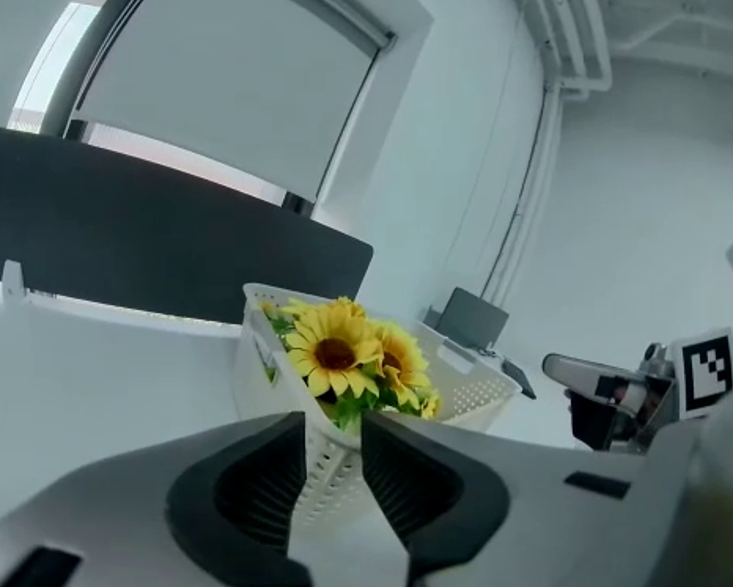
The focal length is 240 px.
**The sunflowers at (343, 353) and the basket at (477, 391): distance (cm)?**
27.9 cm

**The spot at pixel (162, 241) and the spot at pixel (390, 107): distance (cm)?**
62.6 cm

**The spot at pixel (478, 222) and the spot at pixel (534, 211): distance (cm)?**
59.5 cm

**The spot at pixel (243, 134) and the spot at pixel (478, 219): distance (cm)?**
96.1 cm

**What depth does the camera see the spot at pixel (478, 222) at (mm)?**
1014 mm

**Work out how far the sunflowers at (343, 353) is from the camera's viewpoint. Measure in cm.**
19.8 cm

